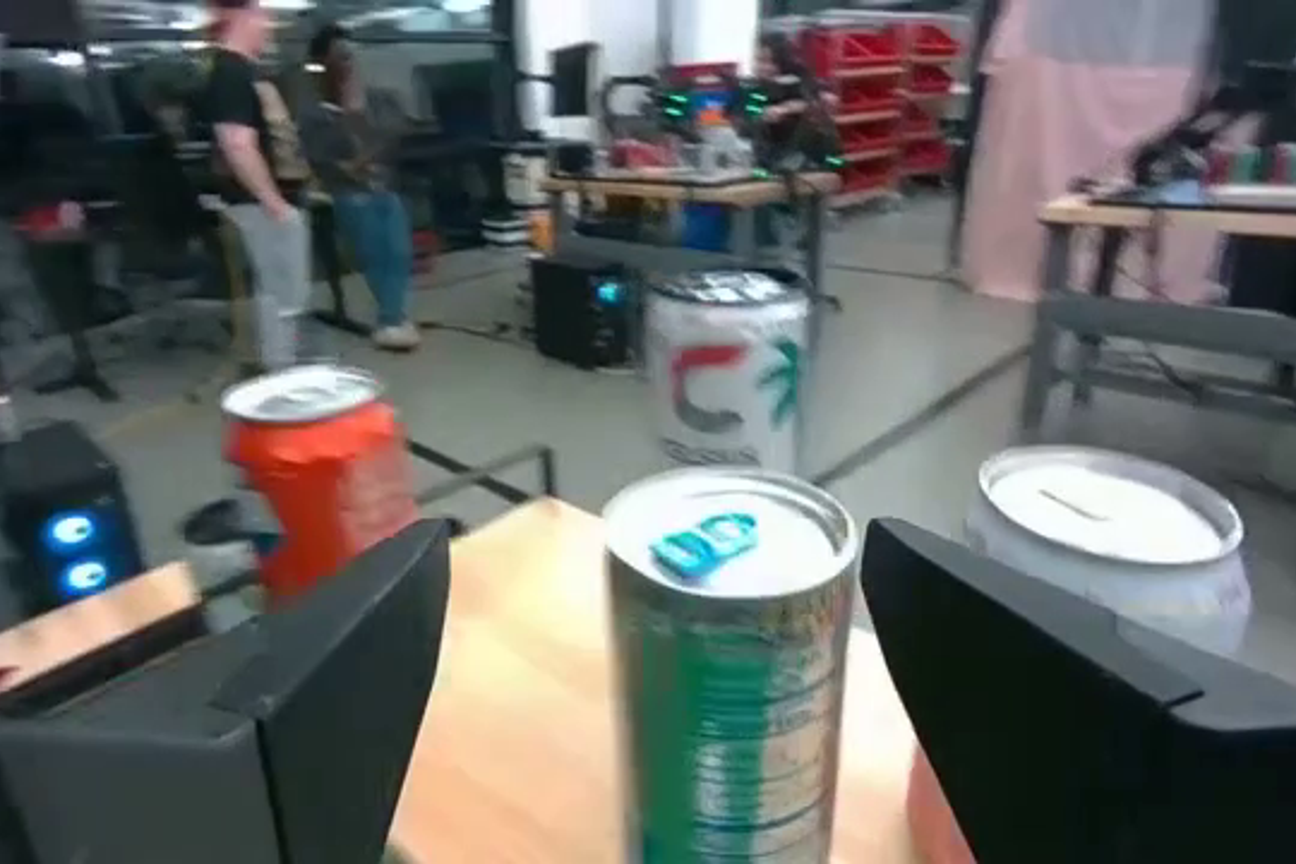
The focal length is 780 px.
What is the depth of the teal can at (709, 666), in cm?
15.9
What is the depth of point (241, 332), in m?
3.585
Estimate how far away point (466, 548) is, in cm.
41.7
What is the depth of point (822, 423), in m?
2.934
